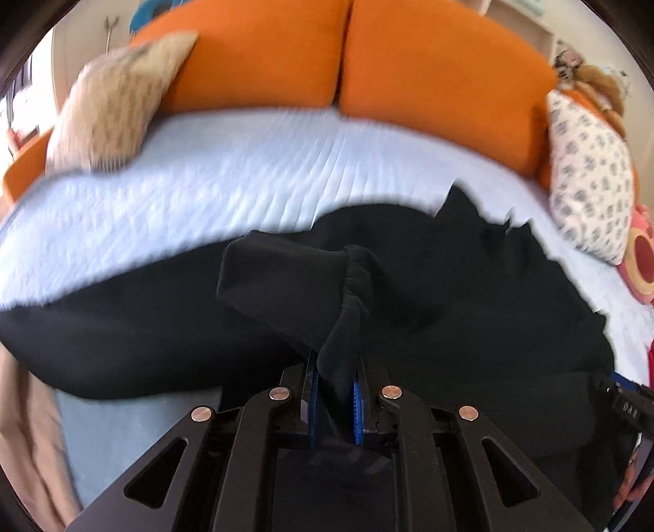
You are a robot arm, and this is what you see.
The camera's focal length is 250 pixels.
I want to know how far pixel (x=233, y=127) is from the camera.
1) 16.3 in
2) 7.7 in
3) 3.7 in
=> 1)
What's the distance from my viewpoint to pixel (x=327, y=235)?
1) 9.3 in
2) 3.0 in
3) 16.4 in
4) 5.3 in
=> 1)
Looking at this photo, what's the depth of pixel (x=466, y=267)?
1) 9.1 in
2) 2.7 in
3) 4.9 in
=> 1)
